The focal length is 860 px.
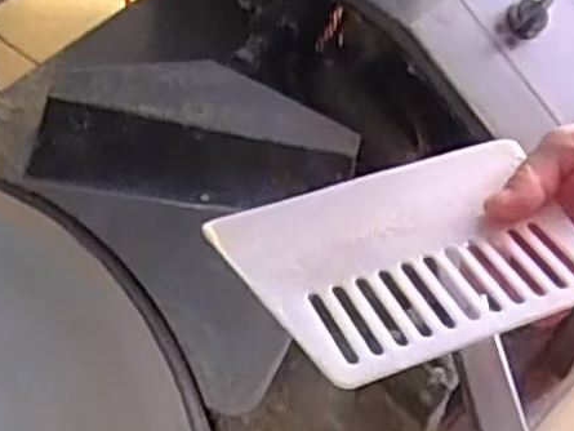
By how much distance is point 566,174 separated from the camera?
16.59 inches

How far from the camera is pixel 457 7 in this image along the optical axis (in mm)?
625

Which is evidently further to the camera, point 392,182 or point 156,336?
point 156,336

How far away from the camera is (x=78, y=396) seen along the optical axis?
0.638 meters

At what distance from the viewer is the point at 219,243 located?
40.1 centimetres

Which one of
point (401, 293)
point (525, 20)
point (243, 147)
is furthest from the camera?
point (243, 147)

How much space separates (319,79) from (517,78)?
0.611ft

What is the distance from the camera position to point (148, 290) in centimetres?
66.0

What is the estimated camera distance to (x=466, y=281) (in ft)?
1.276

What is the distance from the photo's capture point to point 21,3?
1742 mm

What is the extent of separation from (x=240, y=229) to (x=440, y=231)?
0.094 m

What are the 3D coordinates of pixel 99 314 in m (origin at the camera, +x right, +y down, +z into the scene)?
(-0.141, 0.074, 0.658)

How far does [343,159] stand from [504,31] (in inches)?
6.19

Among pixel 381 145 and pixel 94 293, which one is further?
pixel 381 145

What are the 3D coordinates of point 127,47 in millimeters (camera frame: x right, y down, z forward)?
(-166, -175, 890)

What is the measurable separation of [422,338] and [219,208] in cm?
34.9

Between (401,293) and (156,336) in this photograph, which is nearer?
(401,293)

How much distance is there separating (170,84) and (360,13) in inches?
6.66

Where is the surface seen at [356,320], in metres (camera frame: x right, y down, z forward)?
(0.029, 0.044, 0.368)

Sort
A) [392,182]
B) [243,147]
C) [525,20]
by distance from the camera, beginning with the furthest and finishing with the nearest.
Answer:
[243,147] > [525,20] > [392,182]

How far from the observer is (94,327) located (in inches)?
25.81

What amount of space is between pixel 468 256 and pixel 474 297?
0.026m

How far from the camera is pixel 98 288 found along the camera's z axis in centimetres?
66.6
